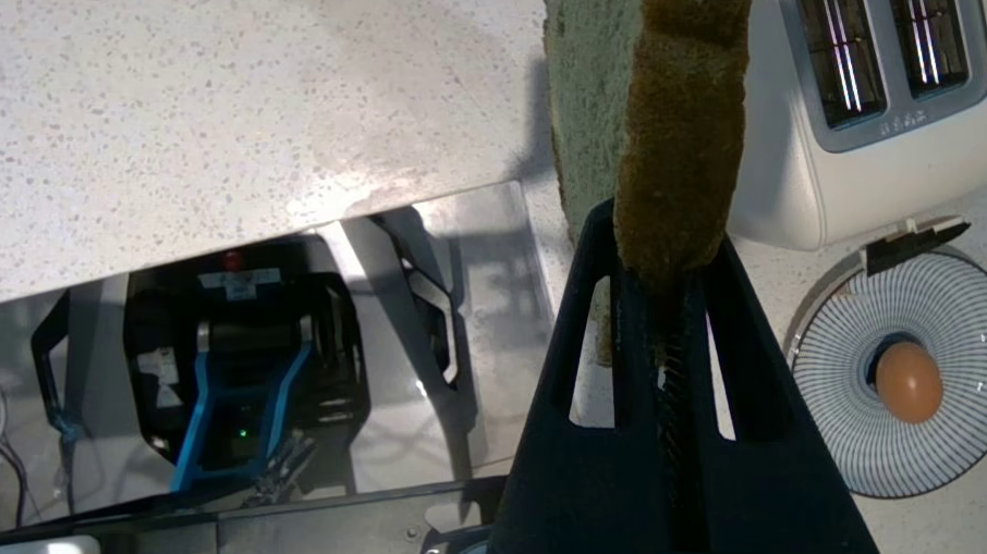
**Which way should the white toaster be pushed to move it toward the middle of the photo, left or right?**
left

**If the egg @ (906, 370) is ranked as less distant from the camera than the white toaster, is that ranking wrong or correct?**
wrong

